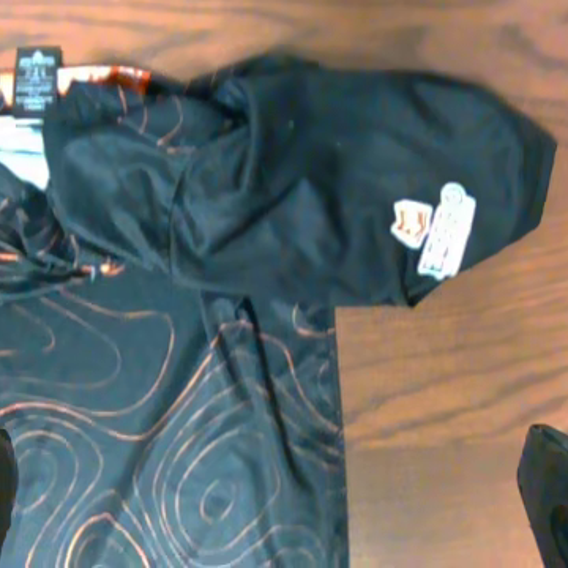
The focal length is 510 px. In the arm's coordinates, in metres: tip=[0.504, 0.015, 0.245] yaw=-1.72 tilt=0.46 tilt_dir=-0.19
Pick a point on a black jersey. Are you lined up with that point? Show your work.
Black jersey: at (67, 278)
Where the gripper would land: (258, 345)
Gap right in the image ≈ -0.130 m
Gap up in the image ≈ 0.045 m
Image right, in the arm's axes = (cos(yaw), sin(yaw)) = (cos(-1.72), sin(-1.72)) = (-0.149, -0.989)
Image up, in the arm's axes = (-sin(yaw), cos(yaw)) = (0.989, -0.149)
Move = gap right · image right + gap up · image up = -0.130 · (-0.149, -0.989) + 0.045 · (0.989, -0.149) = (0.064, 0.122) m
New position = tip + move = (0.504, 0.015) + (0.064, 0.122) = (0.568, 0.137) m
Length of the move = √(0.064² + 0.122²) = 0.138 m
Lined up (within 0.02 m)? 0.138 ≥ 0.02, so no
